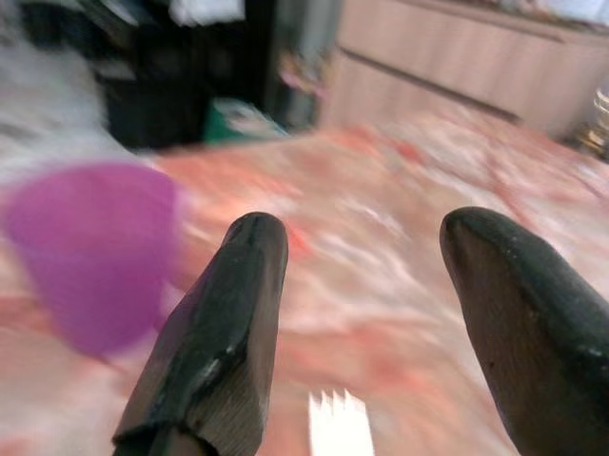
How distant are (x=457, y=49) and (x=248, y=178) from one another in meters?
0.736

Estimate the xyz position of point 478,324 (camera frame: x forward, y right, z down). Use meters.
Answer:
(0.082, 0.037, 0.022)

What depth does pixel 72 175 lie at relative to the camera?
17.4cm

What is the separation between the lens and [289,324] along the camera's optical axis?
24.4 centimetres

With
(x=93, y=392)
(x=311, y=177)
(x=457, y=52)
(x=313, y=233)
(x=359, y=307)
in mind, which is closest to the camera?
(x=93, y=392)

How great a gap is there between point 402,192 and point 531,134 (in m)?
0.556

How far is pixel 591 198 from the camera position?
0.577 metres

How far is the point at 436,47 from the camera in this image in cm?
90.3

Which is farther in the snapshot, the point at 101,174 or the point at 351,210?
the point at 351,210

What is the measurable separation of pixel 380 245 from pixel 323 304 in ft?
0.326

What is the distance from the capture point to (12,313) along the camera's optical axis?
0.205 metres

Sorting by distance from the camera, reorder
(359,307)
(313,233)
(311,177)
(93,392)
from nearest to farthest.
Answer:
1. (93,392)
2. (359,307)
3. (313,233)
4. (311,177)

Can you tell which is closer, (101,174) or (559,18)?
(101,174)

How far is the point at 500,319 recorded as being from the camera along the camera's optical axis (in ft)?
0.236

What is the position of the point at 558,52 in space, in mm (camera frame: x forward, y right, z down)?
(829, 554, -373)

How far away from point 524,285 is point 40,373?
21.3 centimetres

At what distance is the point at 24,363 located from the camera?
7.34 inches

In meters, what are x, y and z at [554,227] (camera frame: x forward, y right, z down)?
(0.462, 0.304, 0.005)

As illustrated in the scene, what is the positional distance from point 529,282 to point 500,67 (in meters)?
0.934

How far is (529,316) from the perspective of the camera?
0.208 ft

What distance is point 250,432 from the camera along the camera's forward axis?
0.065m

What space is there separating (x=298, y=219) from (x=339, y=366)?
0.146 meters
